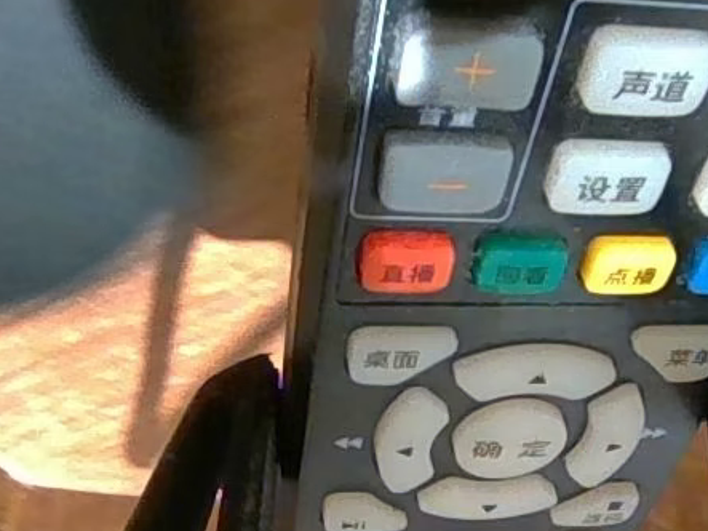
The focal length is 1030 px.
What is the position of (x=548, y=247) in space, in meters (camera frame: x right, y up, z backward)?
(0.017, 0.001, -0.092)

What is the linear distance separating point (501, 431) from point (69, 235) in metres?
0.114

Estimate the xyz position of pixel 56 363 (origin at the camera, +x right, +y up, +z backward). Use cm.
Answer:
(-6.7, -2.3, -23.3)

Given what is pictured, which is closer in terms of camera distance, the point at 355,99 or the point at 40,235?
the point at 355,99

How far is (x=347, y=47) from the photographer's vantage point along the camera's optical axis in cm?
7.8

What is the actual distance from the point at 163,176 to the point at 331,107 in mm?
112

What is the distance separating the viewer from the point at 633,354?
0.331ft

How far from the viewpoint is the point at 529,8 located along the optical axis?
7.8 cm

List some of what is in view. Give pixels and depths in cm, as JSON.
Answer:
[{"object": "remote", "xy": [521, 291], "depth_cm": 9.5}]

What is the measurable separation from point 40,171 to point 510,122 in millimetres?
120

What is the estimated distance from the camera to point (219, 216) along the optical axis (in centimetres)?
19.6

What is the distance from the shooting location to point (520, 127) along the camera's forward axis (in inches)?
3.30

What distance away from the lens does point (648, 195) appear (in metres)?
0.089

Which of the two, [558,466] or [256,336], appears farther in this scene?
[256,336]

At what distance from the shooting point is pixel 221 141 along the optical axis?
0.184 meters

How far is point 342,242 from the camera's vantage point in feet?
0.295

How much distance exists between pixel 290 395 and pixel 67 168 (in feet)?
0.314
